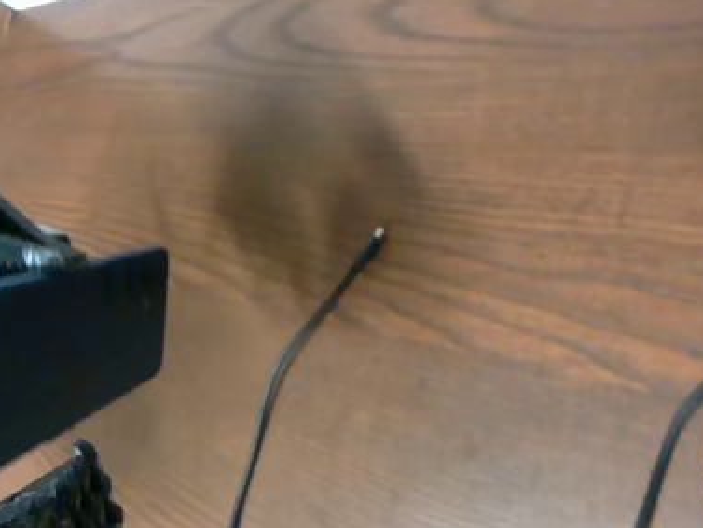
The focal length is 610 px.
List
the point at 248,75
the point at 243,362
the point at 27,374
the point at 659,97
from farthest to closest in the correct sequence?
the point at 248,75 → the point at 243,362 → the point at 659,97 → the point at 27,374

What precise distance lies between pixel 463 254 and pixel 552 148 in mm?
83

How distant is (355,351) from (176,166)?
0.923ft

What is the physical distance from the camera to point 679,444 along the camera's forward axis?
0.890 feet

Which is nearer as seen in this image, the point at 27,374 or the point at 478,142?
the point at 27,374

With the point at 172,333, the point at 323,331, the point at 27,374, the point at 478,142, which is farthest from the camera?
the point at 172,333

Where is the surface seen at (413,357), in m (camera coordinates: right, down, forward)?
(0.038, 0.057, 0.367)

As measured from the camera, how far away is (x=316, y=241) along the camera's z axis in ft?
1.448

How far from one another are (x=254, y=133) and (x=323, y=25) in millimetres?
108

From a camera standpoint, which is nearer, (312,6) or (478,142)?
(478,142)

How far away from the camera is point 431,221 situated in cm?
38.9

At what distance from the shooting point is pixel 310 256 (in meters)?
0.441

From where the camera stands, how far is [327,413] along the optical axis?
1.281ft

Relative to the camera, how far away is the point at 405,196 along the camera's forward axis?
0.407 meters

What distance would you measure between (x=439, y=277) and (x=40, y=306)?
0.219 meters

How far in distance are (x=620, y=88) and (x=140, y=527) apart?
17.52 inches

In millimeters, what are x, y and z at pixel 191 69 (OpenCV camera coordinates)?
(-156, -190, 604)

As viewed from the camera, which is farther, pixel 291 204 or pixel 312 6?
pixel 312 6

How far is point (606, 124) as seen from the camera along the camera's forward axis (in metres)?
0.340

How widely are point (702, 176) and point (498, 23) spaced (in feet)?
0.585

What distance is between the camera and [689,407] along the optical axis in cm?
27.4

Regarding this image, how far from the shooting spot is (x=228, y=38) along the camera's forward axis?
0.585 m

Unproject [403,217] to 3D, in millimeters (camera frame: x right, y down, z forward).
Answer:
(35, -31, 403)
